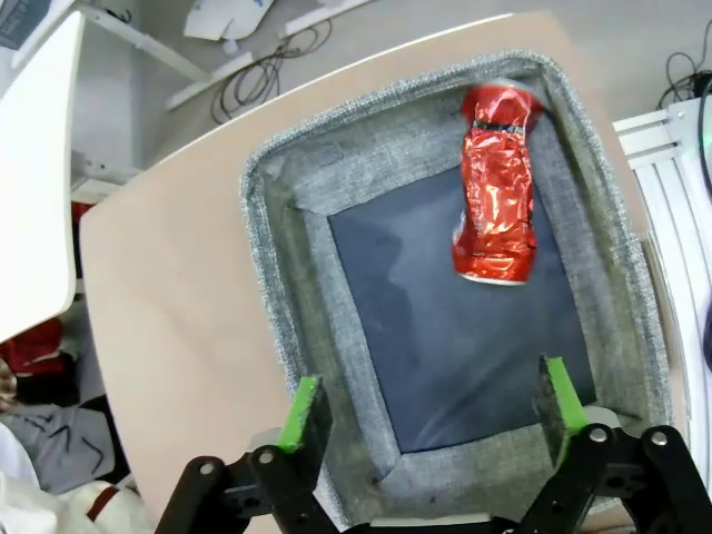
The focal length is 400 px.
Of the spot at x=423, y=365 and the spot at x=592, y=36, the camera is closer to the spot at x=423, y=365.
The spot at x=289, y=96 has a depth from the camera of 0.340 meters.
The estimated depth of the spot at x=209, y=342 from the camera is 0.348 meters.
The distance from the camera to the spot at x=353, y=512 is 0.247 meters.
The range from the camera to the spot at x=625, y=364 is 0.213 meters.
